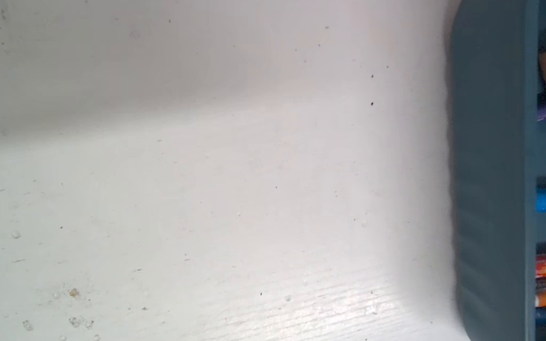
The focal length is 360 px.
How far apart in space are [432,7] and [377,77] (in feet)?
0.150

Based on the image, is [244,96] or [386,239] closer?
[244,96]

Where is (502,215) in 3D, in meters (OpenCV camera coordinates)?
(0.110, 0.021, 0.169)

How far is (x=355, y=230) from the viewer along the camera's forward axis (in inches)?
8.13

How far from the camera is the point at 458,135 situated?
0.669 ft

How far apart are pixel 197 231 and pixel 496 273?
0.510 feet

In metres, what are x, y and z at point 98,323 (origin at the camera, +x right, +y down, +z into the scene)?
(-0.092, 0.076, 0.184)

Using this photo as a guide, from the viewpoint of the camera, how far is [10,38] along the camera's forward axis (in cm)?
16.6

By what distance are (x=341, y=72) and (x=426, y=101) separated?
0.174ft

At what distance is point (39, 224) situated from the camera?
0.175 meters

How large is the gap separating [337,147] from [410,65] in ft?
0.190

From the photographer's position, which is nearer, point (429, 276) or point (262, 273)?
point (262, 273)

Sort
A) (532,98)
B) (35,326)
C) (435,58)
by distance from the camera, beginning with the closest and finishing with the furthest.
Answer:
1. (532,98)
2. (35,326)
3. (435,58)

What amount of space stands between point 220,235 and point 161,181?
4.0 cm

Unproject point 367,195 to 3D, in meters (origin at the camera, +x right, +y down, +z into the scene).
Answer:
(0.054, 0.015, 0.206)

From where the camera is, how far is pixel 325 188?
200mm

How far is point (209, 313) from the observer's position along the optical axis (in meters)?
0.195

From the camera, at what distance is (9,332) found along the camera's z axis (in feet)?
0.579

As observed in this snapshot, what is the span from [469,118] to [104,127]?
18.4cm

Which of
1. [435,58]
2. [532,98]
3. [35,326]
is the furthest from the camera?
[435,58]

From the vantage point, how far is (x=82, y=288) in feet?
0.595

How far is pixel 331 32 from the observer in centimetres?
19.2
